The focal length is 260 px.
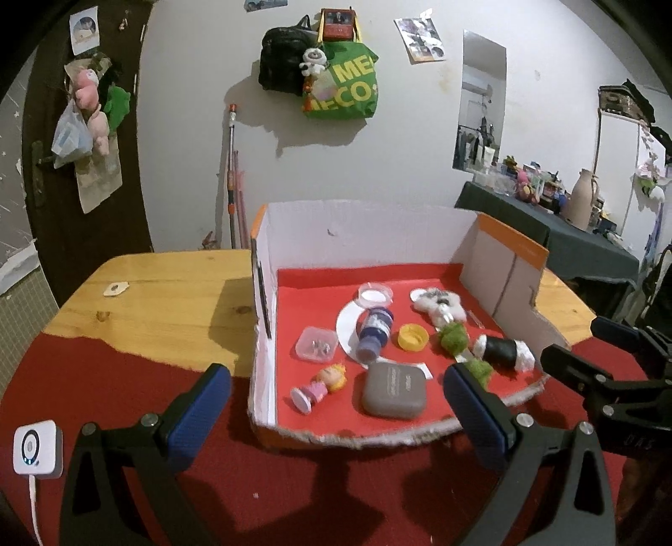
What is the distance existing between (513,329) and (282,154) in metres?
1.210

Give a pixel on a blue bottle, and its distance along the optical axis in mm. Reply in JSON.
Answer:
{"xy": [375, 332], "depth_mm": 226}

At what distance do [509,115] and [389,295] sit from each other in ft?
4.786

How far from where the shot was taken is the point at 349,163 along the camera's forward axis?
1.153 meters

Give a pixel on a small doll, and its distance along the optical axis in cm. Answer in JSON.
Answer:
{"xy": [321, 384], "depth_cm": 18.6}

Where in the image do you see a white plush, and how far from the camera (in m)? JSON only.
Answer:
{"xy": [439, 304], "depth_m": 0.280}

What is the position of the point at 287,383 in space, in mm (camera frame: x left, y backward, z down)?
(41, -201, 76)

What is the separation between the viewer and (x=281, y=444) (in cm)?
14.3

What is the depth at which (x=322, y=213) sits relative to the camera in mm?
280

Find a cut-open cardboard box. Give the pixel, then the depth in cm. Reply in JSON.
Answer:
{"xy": [360, 227], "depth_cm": 29.7}

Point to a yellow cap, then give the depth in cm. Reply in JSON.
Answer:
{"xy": [413, 337], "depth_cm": 24.6}

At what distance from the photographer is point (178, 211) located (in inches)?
48.25

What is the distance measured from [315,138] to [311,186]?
0.245 m

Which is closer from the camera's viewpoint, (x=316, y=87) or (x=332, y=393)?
(x=332, y=393)

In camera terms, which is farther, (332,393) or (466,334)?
(466,334)

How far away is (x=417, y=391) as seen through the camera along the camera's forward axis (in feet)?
0.576

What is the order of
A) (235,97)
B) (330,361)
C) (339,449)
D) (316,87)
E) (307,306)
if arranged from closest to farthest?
(339,449) < (330,361) < (307,306) < (316,87) < (235,97)

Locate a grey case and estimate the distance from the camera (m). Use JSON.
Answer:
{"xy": [392, 390], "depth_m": 0.175}

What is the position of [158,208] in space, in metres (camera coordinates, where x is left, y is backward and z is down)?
(1.055, -1.201, -0.492)

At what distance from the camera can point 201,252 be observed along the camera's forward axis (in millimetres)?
410

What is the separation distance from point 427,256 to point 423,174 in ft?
3.531

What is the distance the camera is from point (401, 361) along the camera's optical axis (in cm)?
22.9

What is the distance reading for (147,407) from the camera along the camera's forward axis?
162mm
